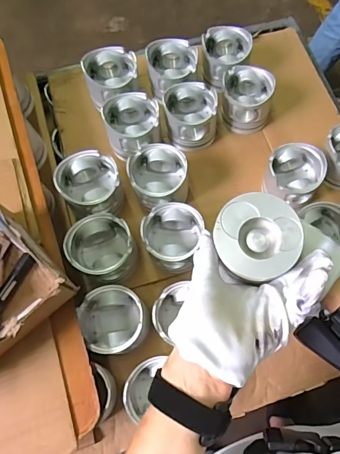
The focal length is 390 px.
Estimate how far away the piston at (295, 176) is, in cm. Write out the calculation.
Opposite edges: (311, 144), (279, 197)
Physical span ≈ 10.4 cm
Span in the image = √((311 − 279)² + (197 − 144)²) = 62 px
Distance = focal length × physical span / span in the image = 390 × 10.4 / 62 = 65.4 cm
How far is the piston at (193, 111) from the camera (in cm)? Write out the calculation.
Opposite edges: (189, 81), (189, 151)
Physical span ≈ 12.5 cm
Span in the image = 151 − 81 = 70 px
Distance = focal length × physical span / span in the image = 390 × 12.5 / 70 = 69.6 cm
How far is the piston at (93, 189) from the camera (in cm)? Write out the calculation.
Opposite edges: (54, 185), (121, 185)
Physical span ≈ 10.9 cm
Span in the image = 121 − 54 = 67 px
Distance = focal length × physical span / span in the image = 390 × 10.9 / 67 = 63.4 cm
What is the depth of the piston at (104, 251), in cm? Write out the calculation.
Opposite edges: (62, 246), (137, 247)
Physical span ≈ 11.3 cm
Span in the image = √((137 − 62)² + (247 − 246)²) = 75 px
Distance = focal length × physical span / span in the image = 390 × 11.3 / 75 = 58.8 cm
